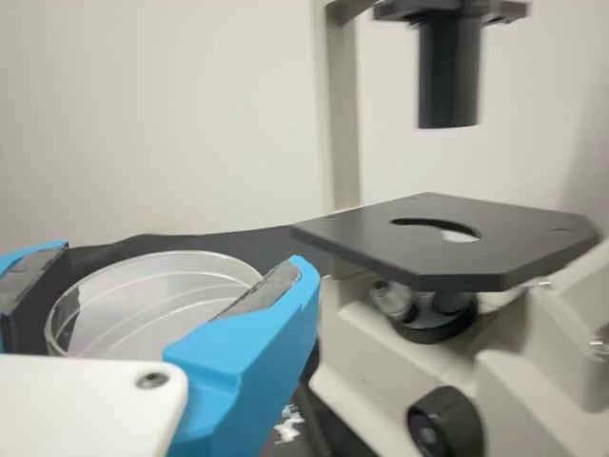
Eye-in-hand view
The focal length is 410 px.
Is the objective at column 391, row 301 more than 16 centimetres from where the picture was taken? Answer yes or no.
yes
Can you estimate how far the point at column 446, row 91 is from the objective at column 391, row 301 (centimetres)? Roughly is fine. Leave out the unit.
16
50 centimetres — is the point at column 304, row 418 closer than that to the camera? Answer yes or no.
yes
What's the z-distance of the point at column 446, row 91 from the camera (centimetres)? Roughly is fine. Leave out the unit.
29
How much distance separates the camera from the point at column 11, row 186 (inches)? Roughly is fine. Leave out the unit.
42
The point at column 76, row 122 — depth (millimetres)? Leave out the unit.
1023
